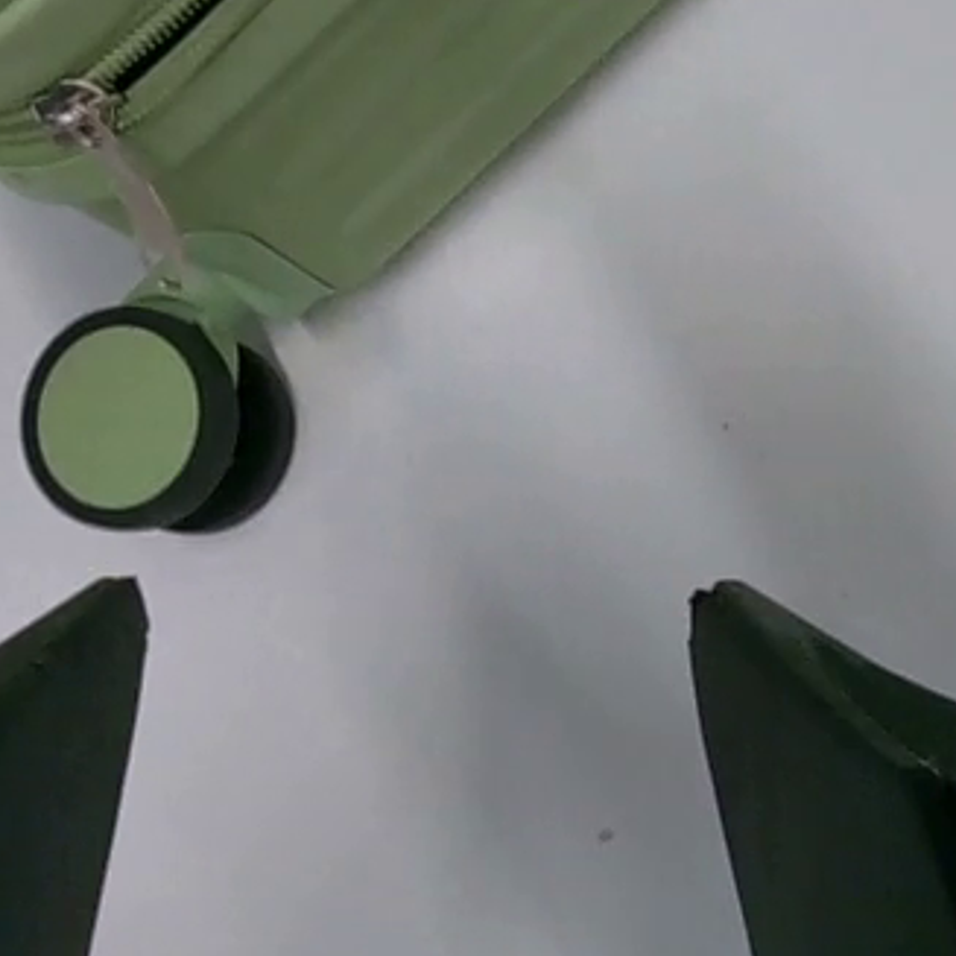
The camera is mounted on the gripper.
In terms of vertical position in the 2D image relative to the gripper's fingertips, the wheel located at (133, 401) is further up.
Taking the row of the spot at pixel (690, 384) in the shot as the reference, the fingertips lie below it.
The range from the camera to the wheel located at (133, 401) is 27.8 cm.
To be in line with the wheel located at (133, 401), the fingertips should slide 6.6 cm to the left.
